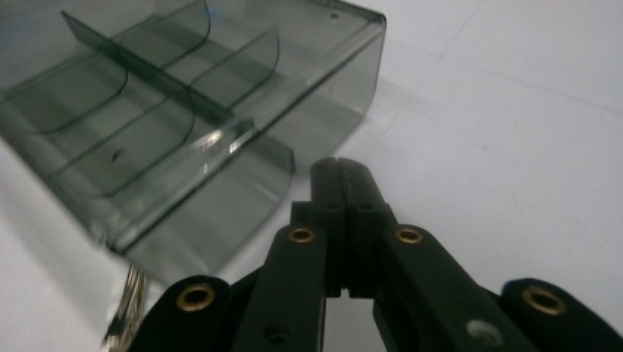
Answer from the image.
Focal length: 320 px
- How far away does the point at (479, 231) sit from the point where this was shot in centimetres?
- Around 12.5 centimetres.
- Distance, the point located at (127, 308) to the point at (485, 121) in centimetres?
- Somewhere around 17.6 centimetres.
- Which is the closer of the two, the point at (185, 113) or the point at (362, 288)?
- That would be the point at (362, 288).
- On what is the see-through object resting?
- It is resting on a white surface.
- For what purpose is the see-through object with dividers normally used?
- Sorting and storing small items
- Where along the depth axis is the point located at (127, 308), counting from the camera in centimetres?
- The camera is 11.4 centimetres from the point located at (127, 308).
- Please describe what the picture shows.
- The picture shows a transparent, grey-tinted compartment tray on a white surface, with a black gripper with brass-coloured rings in the foreground.
